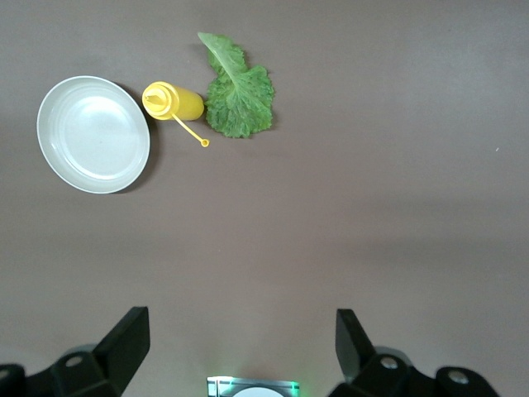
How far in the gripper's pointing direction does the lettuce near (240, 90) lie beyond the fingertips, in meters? 0.375 m.
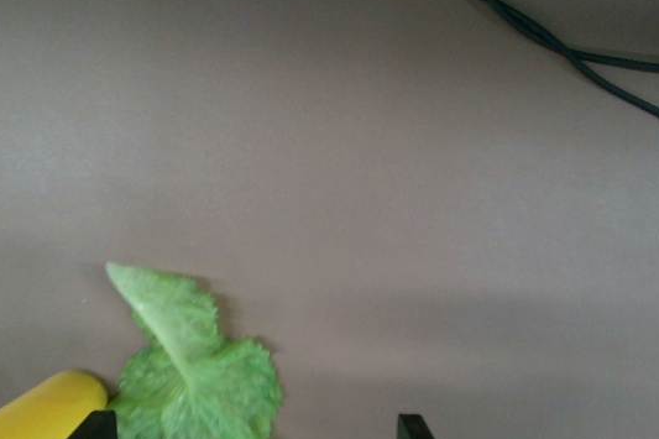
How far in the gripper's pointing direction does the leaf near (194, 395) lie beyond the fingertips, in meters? 0.141 m.
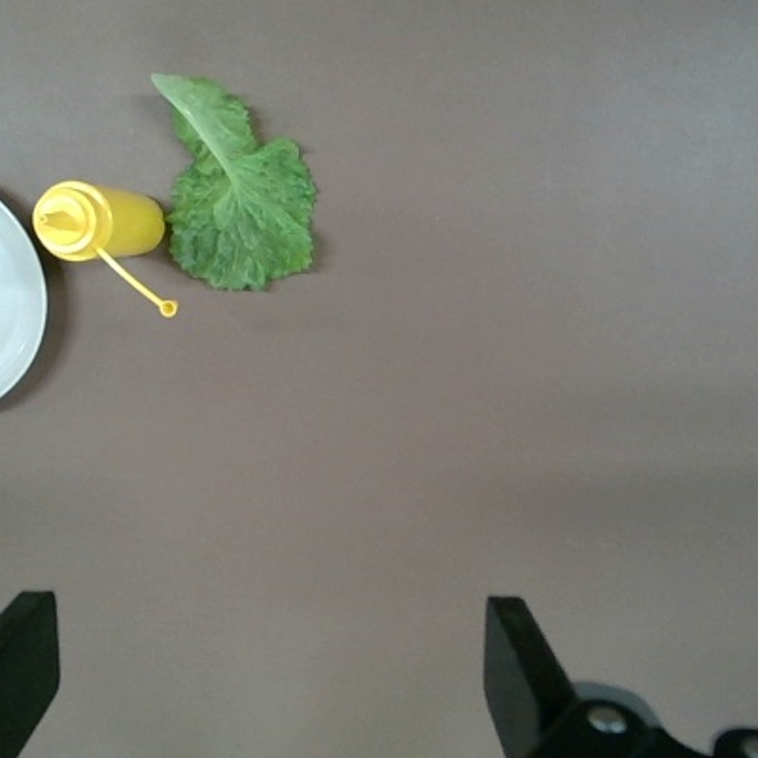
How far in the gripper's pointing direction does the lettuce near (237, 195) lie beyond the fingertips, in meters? 0.404 m.
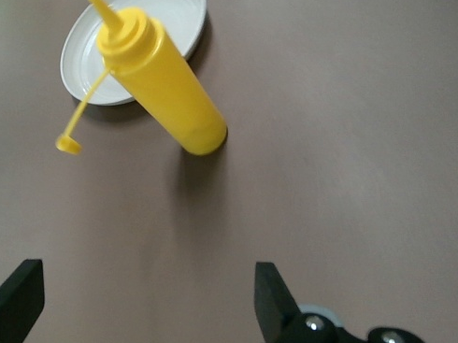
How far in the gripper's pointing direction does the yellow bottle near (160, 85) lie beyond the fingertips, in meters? 0.081 m.
